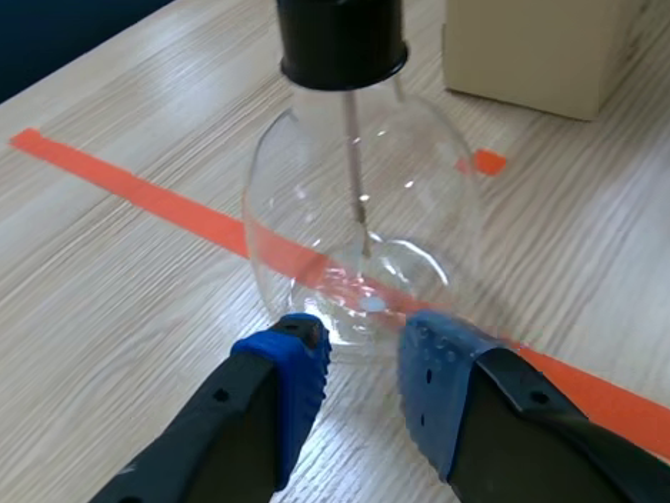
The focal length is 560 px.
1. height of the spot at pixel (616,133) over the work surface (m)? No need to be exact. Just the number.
0.00
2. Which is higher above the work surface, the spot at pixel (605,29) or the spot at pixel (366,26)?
spot at pixel (366,26)
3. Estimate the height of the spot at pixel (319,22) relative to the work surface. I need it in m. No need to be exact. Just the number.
0.13
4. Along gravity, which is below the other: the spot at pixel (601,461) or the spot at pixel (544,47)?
spot at pixel (544,47)
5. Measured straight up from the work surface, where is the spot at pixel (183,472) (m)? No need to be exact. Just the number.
0.13
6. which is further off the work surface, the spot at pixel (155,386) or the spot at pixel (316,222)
spot at pixel (316,222)
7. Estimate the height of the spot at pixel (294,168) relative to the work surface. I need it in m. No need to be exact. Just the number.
0.09
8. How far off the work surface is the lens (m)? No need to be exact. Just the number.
0.20
